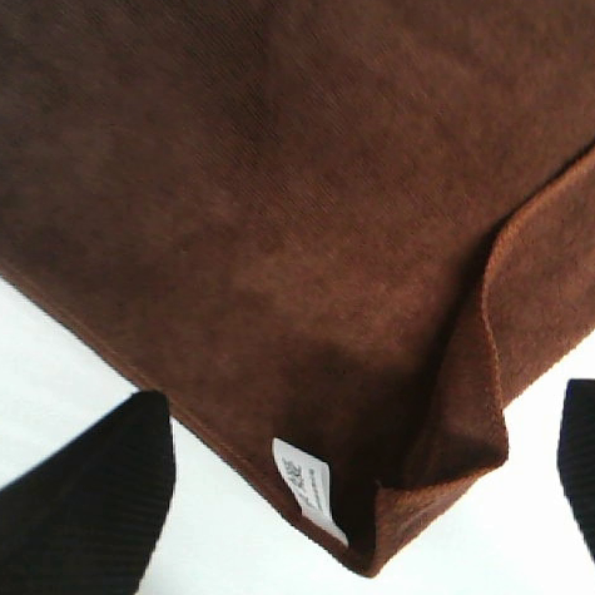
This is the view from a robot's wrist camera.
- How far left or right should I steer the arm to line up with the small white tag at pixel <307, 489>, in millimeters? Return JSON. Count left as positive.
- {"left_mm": 17}
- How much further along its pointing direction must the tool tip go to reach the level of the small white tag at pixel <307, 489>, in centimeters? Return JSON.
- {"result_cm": 6.5}
